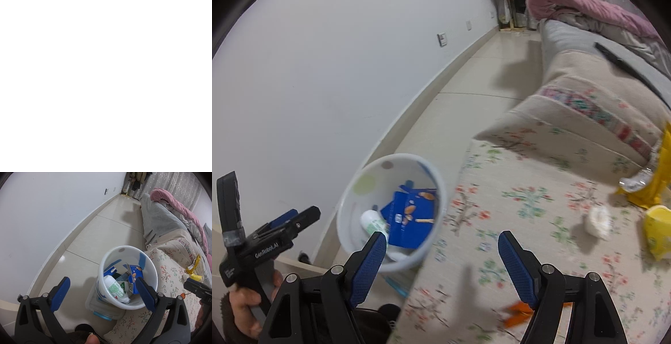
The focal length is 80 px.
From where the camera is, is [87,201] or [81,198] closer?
[81,198]

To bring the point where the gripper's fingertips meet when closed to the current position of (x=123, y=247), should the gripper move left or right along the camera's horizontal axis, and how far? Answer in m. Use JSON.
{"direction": "right", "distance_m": 0.061}

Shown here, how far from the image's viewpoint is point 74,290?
419 millimetres

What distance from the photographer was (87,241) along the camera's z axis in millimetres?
631

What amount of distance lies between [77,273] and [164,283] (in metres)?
0.451

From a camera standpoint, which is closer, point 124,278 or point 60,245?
point 124,278

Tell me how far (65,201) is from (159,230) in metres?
0.618

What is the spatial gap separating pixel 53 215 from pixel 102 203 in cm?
79.1

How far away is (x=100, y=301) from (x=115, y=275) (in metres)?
0.133

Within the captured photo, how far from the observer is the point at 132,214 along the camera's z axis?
1120 mm

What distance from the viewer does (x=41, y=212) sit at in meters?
0.234

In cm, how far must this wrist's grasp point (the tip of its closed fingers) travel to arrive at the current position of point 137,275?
16.2

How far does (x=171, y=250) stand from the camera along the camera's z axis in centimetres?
23.9

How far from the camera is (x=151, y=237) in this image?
55.6 cm

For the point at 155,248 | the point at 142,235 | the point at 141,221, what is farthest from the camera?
the point at 141,221

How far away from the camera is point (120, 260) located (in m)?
0.303

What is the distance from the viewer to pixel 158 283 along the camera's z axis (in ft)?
0.631

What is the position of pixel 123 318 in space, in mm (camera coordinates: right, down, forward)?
(90, 269, 260)

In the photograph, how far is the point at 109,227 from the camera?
2.590 feet

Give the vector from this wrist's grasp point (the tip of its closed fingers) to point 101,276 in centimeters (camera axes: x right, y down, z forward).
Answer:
(-0.2, 1.2, 4.4)

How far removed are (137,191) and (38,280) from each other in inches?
114.80

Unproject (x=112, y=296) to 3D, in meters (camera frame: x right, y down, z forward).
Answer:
(0.020, 0.087, 0.155)

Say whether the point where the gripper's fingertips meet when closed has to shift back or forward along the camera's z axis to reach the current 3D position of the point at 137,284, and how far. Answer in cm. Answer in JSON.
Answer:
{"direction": "back", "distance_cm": 2.8}

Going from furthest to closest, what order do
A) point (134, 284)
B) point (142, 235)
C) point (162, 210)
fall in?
point (142, 235) > point (162, 210) > point (134, 284)

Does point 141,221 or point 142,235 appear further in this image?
point 141,221

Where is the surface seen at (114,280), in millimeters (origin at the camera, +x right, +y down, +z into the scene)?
(33, 71, 219)

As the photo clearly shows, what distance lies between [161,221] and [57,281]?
80.4cm
